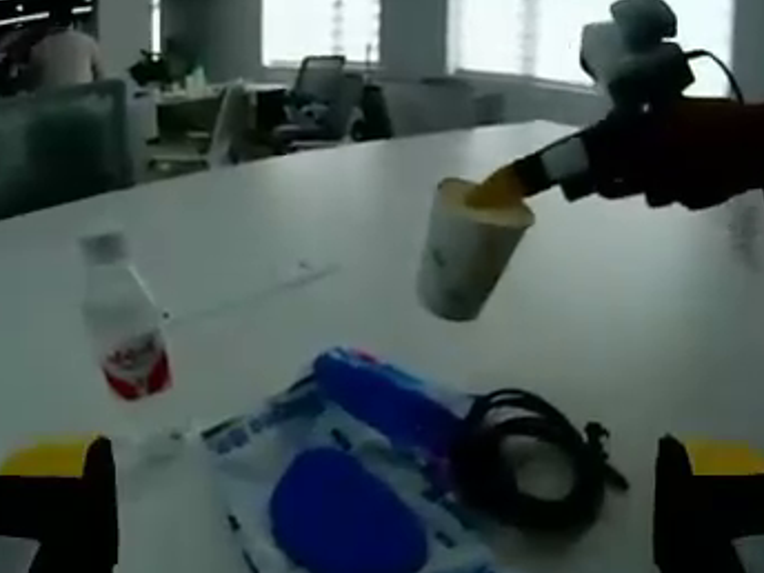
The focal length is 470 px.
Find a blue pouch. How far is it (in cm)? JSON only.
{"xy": [380, 396], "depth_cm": 33.8}
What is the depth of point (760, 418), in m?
0.29
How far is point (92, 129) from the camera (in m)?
0.92
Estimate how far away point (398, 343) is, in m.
0.42
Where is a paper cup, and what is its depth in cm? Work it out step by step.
Pixel: (465, 249)
Edges: (426, 238), (504, 269)
Apparent size = √((504 − 426)² + (269 − 238)²) = 84 px
Actual size ≈ 5.6 cm
Depth = focal length × actual size / apparent size = 470 × 5.6 / 84 = 31.3 cm
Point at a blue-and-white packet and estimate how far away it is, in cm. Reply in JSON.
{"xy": [352, 529], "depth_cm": 24.0}
